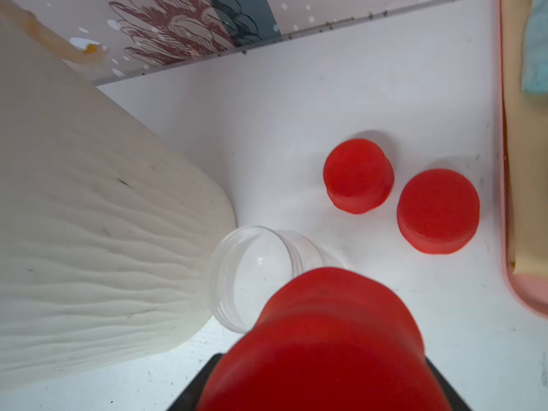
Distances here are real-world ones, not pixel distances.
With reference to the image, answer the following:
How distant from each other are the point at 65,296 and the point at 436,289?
0.889ft

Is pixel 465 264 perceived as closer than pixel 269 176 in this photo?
Yes

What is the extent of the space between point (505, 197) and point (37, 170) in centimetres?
32.2

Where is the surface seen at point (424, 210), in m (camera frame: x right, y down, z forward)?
(0.132, 0.004, 0.223)

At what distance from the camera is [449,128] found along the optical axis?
10.31 inches

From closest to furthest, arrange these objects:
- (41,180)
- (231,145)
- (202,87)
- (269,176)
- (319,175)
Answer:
(41,180) → (319,175) → (269,176) → (231,145) → (202,87)

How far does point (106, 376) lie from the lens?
1.207ft

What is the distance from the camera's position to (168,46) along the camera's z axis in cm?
53.2

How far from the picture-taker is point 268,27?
0.448 metres

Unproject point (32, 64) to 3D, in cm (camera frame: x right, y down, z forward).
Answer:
(-13.4, -7.4, 18.2)

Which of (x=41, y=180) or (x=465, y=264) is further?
(x=465, y=264)

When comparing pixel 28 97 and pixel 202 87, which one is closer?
pixel 28 97

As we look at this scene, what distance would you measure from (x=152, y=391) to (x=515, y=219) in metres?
0.399

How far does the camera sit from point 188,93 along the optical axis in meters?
0.474

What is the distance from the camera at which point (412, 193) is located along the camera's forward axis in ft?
0.761

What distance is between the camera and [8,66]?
0.549 feet

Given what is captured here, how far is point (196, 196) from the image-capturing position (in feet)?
0.958

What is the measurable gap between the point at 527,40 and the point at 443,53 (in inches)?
3.04

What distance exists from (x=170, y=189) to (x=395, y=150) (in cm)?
22.4

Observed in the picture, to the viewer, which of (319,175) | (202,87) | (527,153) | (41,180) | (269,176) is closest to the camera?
(41,180)

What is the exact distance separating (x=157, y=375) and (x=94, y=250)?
0.680 ft

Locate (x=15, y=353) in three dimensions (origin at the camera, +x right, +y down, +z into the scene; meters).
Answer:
(-0.146, 0.080, 0.184)

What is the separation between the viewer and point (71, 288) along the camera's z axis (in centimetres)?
19.0
